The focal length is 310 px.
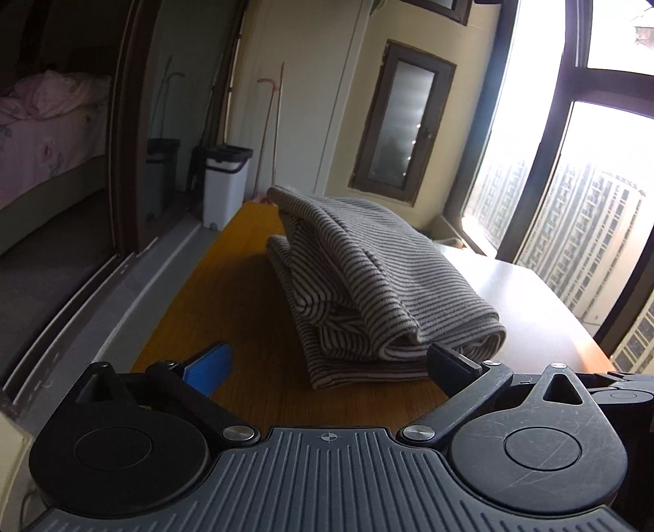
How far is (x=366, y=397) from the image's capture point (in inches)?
7.29

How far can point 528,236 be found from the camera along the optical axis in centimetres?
119.3

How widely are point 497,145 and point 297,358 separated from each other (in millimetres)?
1816

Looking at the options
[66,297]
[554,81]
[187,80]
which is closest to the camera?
[66,297]

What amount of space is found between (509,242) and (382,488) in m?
1.492

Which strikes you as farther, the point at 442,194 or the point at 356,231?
the point at 442,194

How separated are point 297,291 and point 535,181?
137.6 centimetres

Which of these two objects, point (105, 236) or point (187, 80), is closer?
point (105, 236)

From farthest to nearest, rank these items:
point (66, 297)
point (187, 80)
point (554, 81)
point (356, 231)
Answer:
point (187, 80) → point (554, 81) → point (66, 297) → point (356, 231)

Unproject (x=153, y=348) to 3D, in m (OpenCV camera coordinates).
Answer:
(-0.116, 0.051, 0.175)

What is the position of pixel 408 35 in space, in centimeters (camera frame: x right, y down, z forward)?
(46.4, -135.6, 134.1)

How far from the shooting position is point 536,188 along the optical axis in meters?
1.100

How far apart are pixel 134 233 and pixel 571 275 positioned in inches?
65.13

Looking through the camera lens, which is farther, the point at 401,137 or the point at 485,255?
the point at 401,137

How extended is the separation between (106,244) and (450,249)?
1272mm

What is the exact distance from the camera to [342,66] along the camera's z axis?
1435 millimetres

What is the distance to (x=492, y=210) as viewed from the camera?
4.989 feet

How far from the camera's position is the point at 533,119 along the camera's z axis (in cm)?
114.1

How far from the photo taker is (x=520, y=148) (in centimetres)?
127.2

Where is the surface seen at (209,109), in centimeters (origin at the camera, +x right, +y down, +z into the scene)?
(-67.6, -91.9, 148.4)

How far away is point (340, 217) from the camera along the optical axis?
8.27 inches

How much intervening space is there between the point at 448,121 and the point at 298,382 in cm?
187.8

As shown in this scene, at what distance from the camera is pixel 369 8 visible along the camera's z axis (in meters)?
1.234
